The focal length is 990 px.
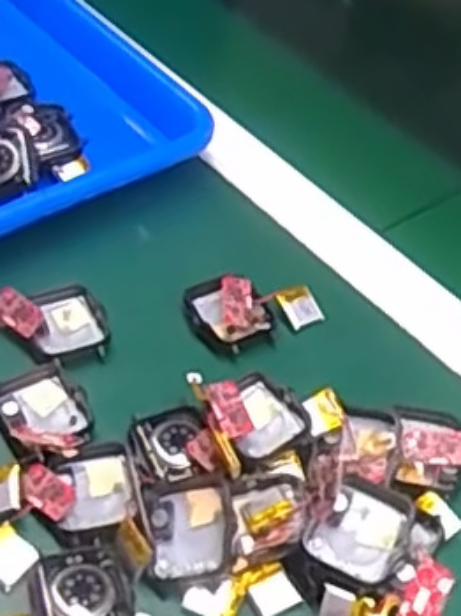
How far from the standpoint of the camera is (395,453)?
0.434 metres

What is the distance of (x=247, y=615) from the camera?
15.54 inches

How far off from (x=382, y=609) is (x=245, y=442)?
9.2cm

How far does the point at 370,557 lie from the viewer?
39.6cm

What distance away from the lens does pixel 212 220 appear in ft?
1.831

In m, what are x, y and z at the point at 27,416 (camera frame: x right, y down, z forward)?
(-0.092, 0.049, 0.447)

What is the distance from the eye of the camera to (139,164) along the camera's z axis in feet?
1.778

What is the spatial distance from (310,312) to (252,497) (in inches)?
4.63

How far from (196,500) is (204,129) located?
236 mm

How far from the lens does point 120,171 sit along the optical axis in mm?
538

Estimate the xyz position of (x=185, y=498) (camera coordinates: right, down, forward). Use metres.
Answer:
(-0.019, 0.079, 0.415)

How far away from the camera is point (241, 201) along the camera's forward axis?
0.570 metres

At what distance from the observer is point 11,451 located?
0.430 meters

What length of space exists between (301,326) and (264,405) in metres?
0.067

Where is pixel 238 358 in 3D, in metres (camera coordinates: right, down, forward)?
(0.004, 0.024, 0.482)

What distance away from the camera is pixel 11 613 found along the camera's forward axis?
1.272 ft
